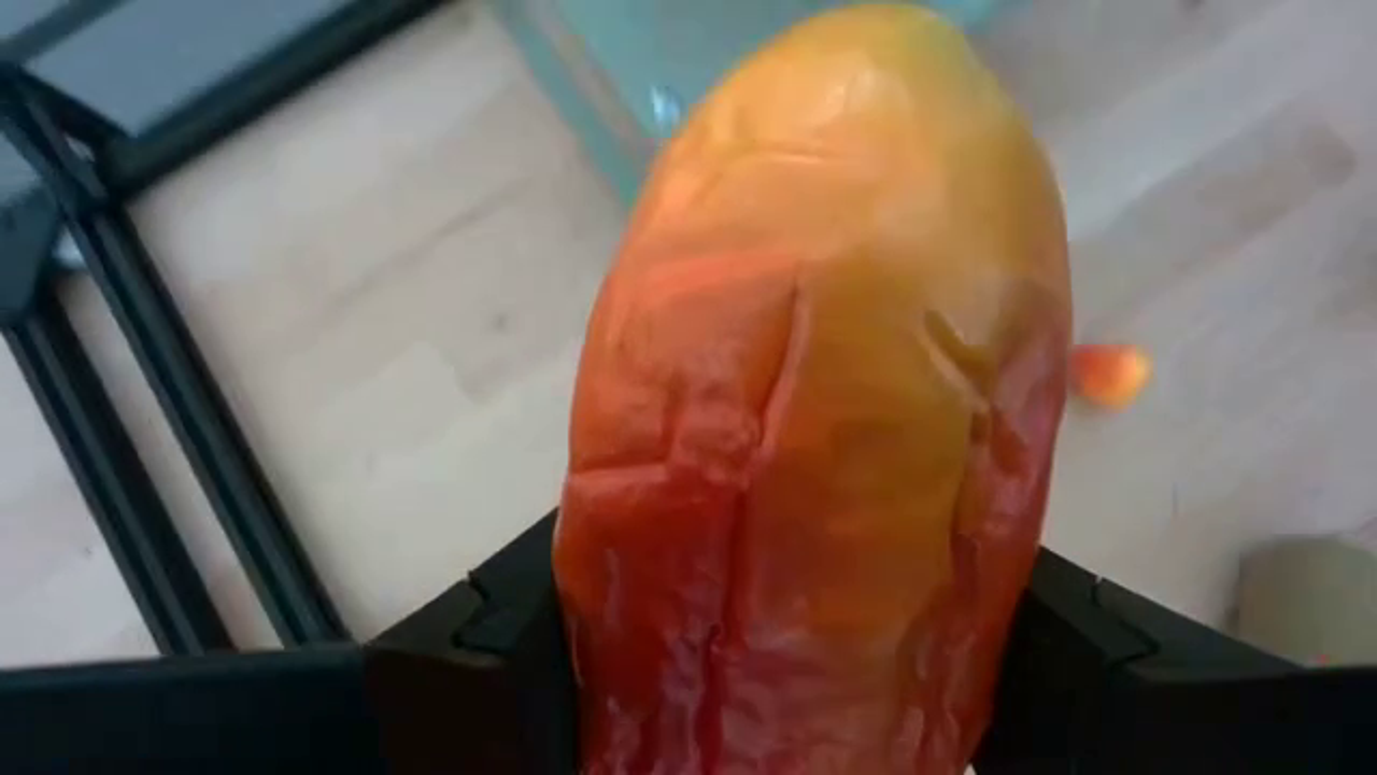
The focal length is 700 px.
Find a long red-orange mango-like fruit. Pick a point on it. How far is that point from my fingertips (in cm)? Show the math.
Where the fingertips would meet: at (758, 516), depth ≈ 11.0 cm
Long red-orange mango-like fruit: at (829, 410), depth ≈ 6.3 cm
Forward = object depth - fingertip depth = 6.3 - 11.0 = -4.7 cm
Right of the fingertips ≈ 0.2 cm
Down from the fingertips ≈ -1.8 cm
Distance = √(forward² + right² + down²) = √((-4.7)² + 0.2² + (-1.8)²) = 5.0 cm
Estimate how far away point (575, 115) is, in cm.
38.0
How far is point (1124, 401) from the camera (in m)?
0.337
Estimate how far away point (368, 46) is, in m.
0.392
